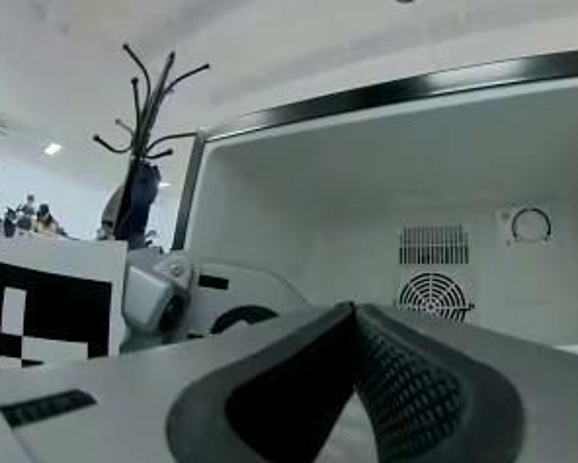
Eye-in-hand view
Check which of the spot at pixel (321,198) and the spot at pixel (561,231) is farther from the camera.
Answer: Of the spot at pixel (321,198) and the spot at pixel (561,231), the more distant from the viewpoint is the spot at pixel (321,198).
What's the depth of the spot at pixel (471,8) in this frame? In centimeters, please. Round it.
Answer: Along the camera's viewing axis, the spot at pixel (471,8) is 245 cm out.
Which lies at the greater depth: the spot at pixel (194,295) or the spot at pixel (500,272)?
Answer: Between the spot at pixel (194,295) and the spot at pixel (500,272), the more distant from the lens is the spot at pixel (500,272).
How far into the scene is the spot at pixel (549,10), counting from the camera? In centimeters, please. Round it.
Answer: From the viewpoint of this photo, the spot at pixel (549,10) is 204 cm away.
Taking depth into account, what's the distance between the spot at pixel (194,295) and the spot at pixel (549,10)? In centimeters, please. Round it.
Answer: Going straight from the spot at pixel (194,295) to the spot at pixel (549,10) covers 456 cm.
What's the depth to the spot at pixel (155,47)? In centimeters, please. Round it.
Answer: The estimated depth of the spot at pixel (155,47) from the camera is 408 cm.
